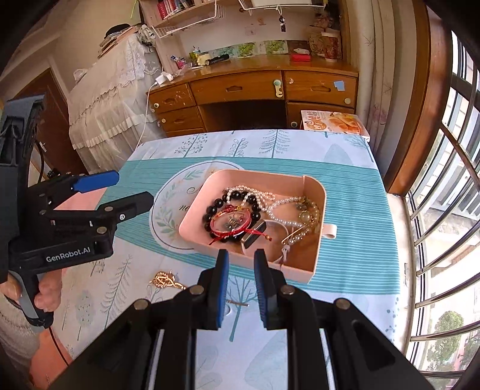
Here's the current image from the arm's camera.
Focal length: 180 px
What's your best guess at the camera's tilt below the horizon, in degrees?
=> 49
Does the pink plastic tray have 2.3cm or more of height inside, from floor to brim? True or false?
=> True.
